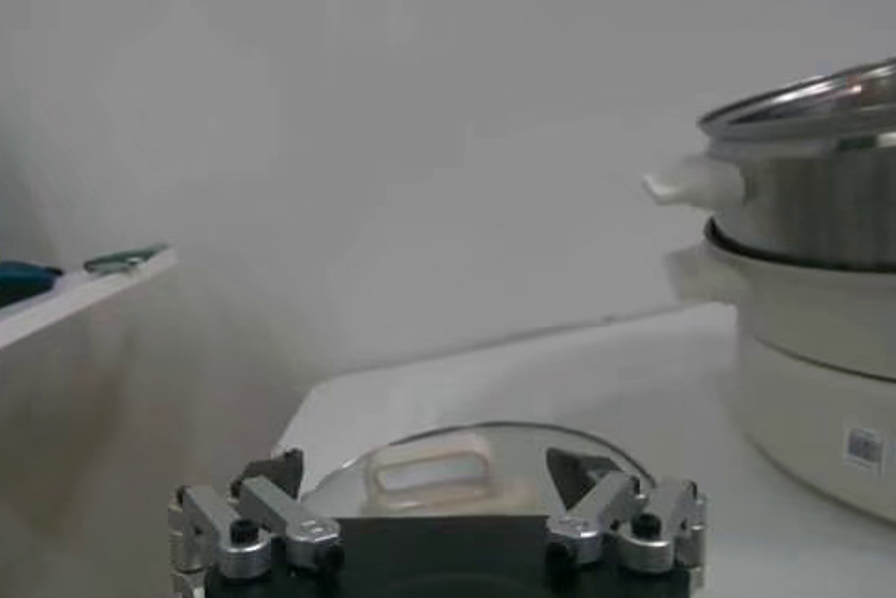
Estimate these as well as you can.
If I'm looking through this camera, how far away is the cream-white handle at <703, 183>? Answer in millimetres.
Looks like 346mm.
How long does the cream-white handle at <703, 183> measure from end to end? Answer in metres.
0.06m.
